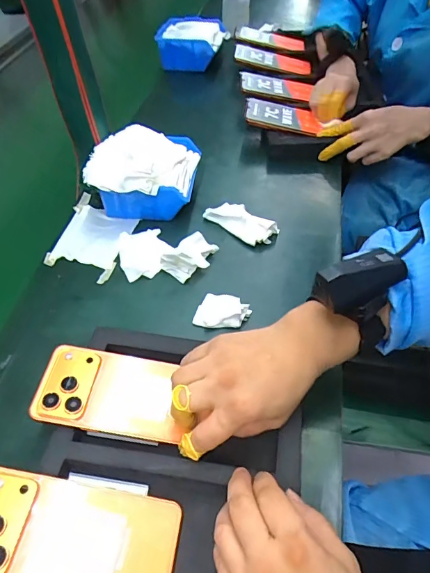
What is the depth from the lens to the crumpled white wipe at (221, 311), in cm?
46.9
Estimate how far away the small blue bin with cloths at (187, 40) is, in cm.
85.7
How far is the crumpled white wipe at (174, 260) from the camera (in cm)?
52.2
